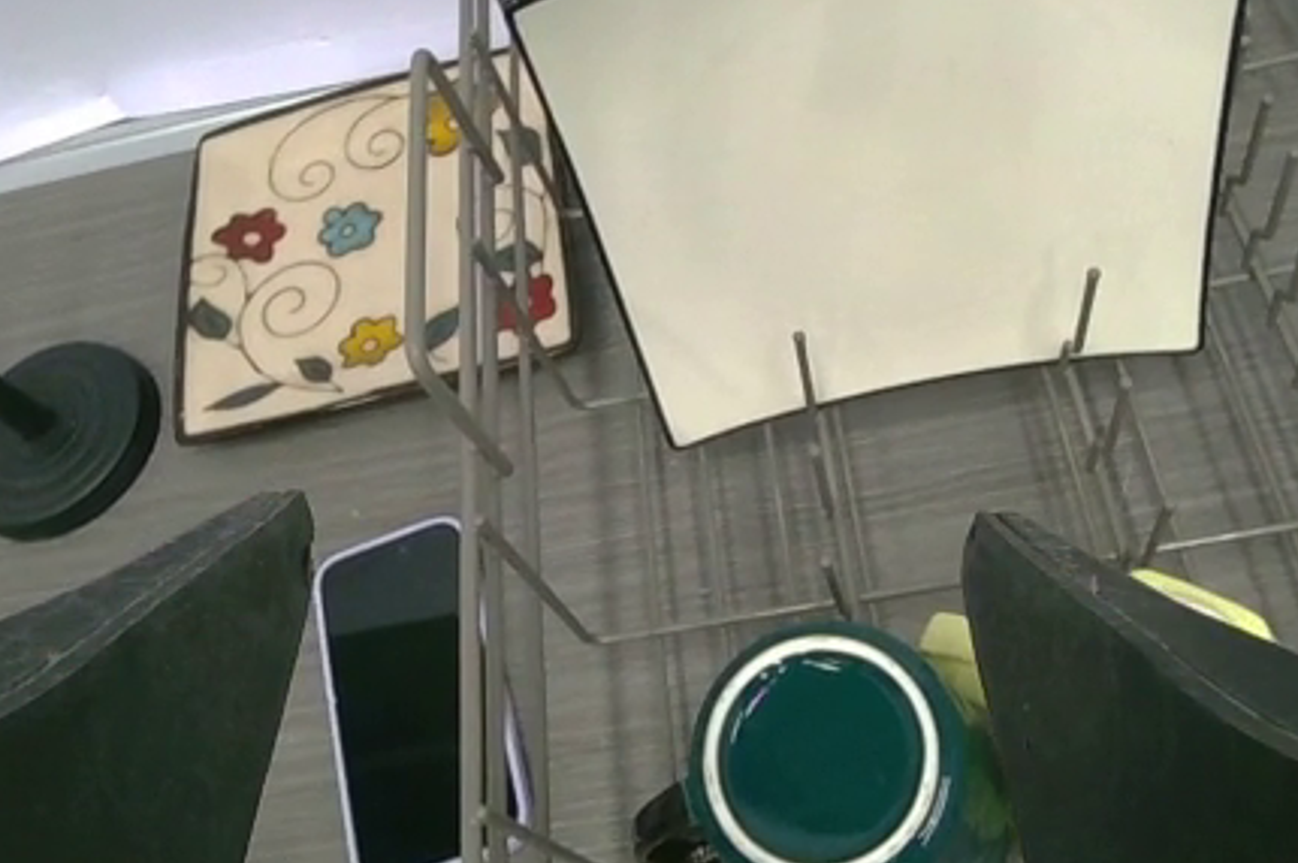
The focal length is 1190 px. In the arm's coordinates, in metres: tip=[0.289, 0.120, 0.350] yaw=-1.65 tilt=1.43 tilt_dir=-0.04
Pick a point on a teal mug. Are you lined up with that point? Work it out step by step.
Teal mug: at (840, 789)
Going straight down, the gripper lands at: (832, 855)
Gap right in the image ≈ 0.003 m
Gap up in the image ≈ 0.017 m
Image right, in the arm's axes = (cos(yaw), sin(yaw)) = (cos(-1.65), sin(-1.65)) = (-0.079, -0.997)
Image up, in the arm's axes = (-sin(yaw), cos(yaw)) = (0.997, -0.079)
Move = gap right · image right + gap up · image up = 0.003 · (-0.079, -0.997) + 0.017 · (0.997, -0.079) = (0.017, -0.004) m
New position = tip + move = (0.289, 0.120) + (0.017, -0.004) = (0.306, 0.116) m
Length of the move = √(0.017² + (-0.004)²) = 0.017 m
Lined up (within 0.02 m)? 0.017 < 0.02, so yes
